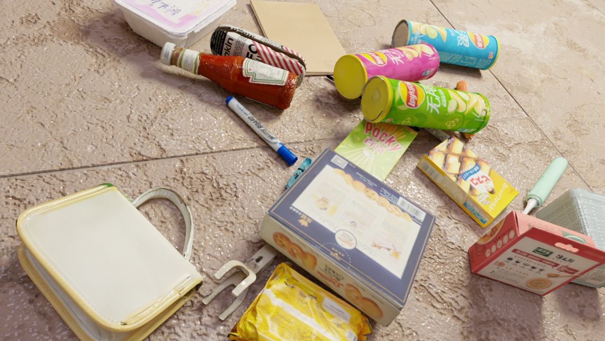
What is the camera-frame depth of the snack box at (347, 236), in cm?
54.3
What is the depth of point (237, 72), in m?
0.64
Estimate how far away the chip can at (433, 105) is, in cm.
70.1
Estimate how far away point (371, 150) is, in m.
0.66
